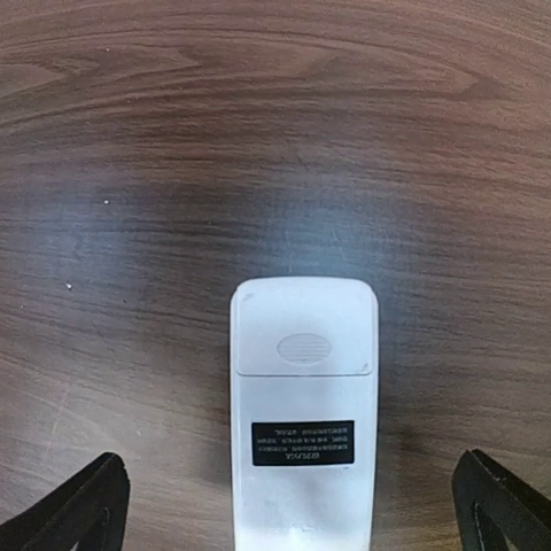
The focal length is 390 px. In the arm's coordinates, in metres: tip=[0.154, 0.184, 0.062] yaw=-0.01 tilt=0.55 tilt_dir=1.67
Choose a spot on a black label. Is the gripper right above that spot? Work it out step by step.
Black label: at (324, 442)
Where the gripper would land: (299, 440)
Gap right in the picture ≈ 0.009 m
Gap up in the picture ≈ -0.002 m
Picture right, in the arm's axes = (cos(yaw), sin(yaw)) = (cos(-0.01), sin(-0.01)) = (1.000, -0.010)
Picture up, in the arm's axes = (-sin(yaw), cos(yaw)) = (0.010, 1.000)
Move = gap right * picture right + gap up * picture up = 0.009 * (1.000, -0.010) + (-0.002) * (0.010, 1.000) = (0.009, -0.002) m
Target = tip + move = (0.154, 0.184) + (0.009, -0.002) = (0.163, 0.182) m
Distance to move = sqrt(0.009^2 + (-0.002)^2) = 0.009 m
Lined up (within 0.02 m)? 0.009 < 0.02, so yes
